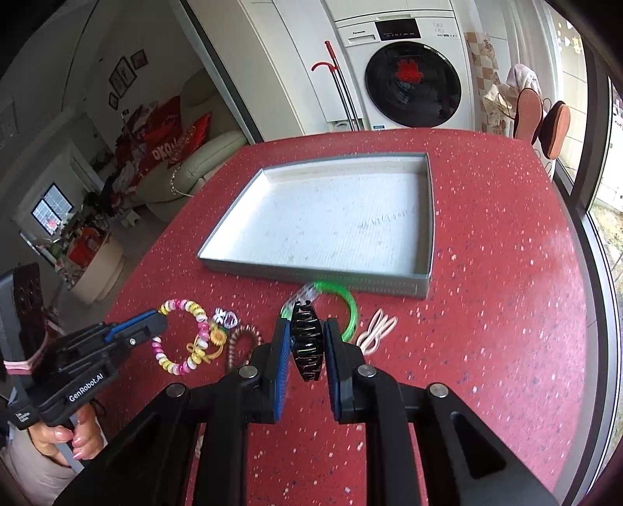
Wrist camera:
Q: The grey tray at pixel (312, 274) — depth? No need to be exact.
A: 236 millimeters
Q: Find out if pixel (184, 341) is farther than 500 millimeters from the camera
Yes or no?
A: no
Q: Please tell me whether pixel (130, 166) or pixel (123, 236) is farther from the camera.
A: pixel (123, 236)
Q: What's the depth to pixel (187, 214)? No need to be exact.
A: 514 millimeters
